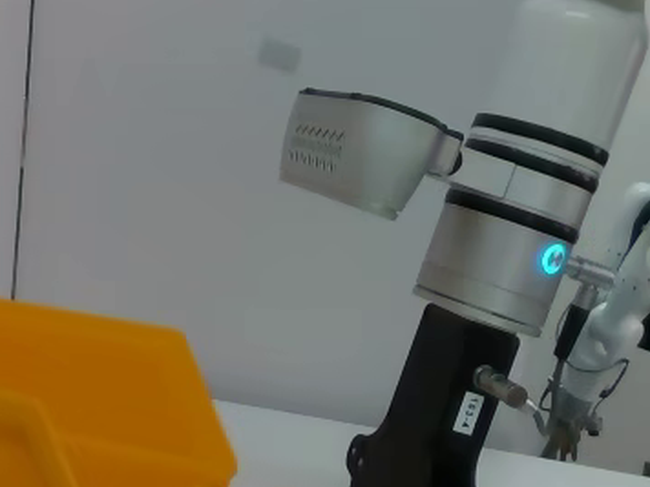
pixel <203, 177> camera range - 83.8 centimetres.
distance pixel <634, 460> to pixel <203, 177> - 190.7 centimetres.
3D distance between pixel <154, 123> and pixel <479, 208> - 42.3 centimetres.
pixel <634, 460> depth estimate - 250.5 centimetres.
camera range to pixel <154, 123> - 83.9 centimetres.
